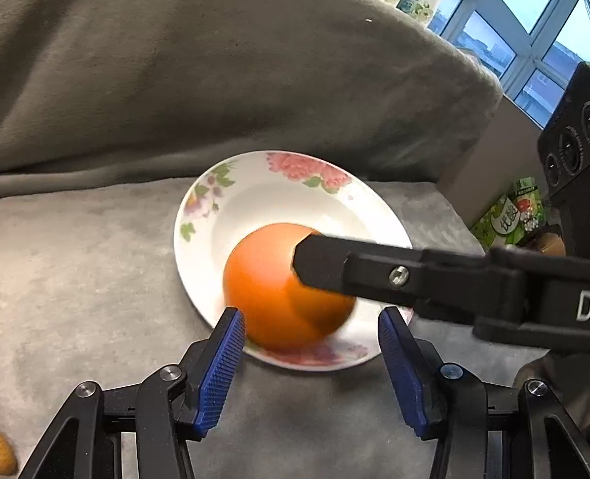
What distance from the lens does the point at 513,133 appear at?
426mm

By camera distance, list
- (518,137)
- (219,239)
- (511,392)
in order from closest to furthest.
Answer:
1. (511,392)
2. (219,239)
3. (518,137)

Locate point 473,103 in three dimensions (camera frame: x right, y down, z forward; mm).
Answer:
(224, -173, 309)

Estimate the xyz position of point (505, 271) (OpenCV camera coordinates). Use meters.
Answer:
(0.041, 0.006, 0.049)

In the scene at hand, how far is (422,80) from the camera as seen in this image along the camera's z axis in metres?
0.261

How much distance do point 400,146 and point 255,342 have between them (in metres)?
0.286

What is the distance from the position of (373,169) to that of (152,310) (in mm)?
285

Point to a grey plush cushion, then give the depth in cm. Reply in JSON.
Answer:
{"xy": [146, 71], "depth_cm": 15.9}

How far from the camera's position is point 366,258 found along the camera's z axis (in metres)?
0.089

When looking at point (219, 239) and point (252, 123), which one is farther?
point (252, 123)

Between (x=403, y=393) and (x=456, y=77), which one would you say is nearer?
(x=403, y=393)

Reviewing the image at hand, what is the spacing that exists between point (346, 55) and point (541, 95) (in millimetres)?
1948

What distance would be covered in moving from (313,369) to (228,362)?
0.233 ft

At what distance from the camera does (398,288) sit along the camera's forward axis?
0.080 meters

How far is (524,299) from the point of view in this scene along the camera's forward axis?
0.046 metres

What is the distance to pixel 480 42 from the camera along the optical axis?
1103mm

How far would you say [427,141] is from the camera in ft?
1.114

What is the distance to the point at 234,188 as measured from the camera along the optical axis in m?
0.229
